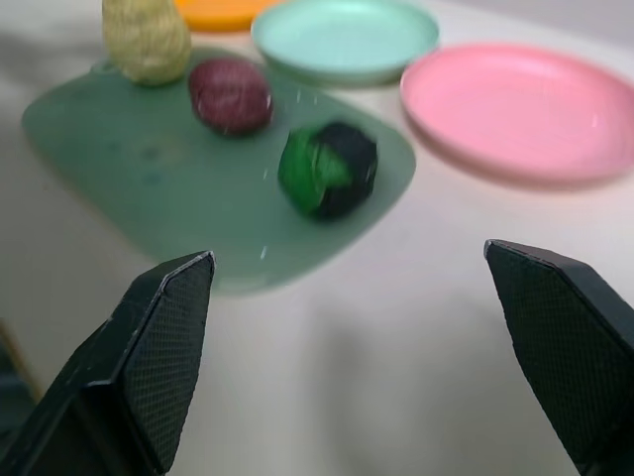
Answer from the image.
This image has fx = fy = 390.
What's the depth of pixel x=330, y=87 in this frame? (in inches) Around 14.3 inches.
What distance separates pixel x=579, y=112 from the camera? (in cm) About 32.6 centimeters.
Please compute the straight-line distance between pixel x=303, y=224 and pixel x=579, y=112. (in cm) ~26.3 centimeters
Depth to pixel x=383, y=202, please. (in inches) I'd estimate 10.3 inches.
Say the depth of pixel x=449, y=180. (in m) The depth is 0.278 meters.
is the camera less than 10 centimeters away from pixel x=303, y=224 no
